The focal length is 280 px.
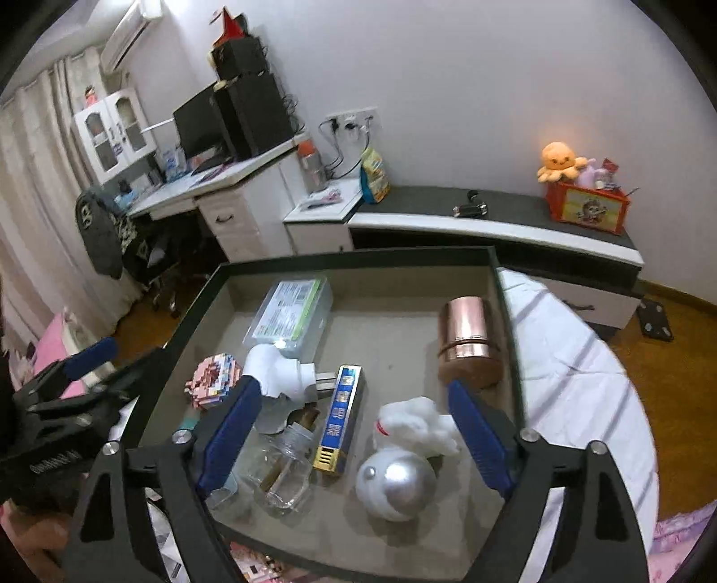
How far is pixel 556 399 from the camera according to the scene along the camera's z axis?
0.16 meters

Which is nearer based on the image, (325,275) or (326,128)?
(325,275)

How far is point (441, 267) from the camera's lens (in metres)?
0.23

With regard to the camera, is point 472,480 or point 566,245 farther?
point 566,245

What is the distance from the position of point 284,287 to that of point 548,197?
112.8 centimetres

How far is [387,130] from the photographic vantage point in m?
1.02

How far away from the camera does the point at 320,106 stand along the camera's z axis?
1027 millimetres

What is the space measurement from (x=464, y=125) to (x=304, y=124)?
75.3 cm

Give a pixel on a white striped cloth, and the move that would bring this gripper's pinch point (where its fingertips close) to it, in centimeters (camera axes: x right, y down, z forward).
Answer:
[574, 372], offset (17.5, 1.6, 3.4)

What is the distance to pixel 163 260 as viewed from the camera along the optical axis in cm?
141.5

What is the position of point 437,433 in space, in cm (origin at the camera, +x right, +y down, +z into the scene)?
(4.3, 6.5, 12.7)

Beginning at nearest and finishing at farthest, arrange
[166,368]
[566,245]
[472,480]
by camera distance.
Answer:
[472,480] < [166,368] < [566,245]

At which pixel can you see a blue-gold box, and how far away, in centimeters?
(342, 422), 16.9 centimeters

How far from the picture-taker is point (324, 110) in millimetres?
1035

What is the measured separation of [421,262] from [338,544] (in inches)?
8.87

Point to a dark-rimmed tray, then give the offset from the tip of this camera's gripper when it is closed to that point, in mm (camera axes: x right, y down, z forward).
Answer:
(359, 258), offset (4, -80, 114)

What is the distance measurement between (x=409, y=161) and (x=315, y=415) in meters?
1.19

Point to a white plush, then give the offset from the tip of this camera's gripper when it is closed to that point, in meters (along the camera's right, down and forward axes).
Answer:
[417, 426], offset (0.031, 0.024, -0.001)

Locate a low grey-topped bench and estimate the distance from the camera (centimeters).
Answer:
(516, 211), 86.7 centimeters

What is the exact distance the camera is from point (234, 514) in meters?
0.15

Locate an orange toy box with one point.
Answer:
(587,206)

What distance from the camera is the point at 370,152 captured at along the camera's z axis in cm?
104.5

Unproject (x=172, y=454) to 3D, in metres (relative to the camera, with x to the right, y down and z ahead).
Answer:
(-0.052, 0.042, 0.059)
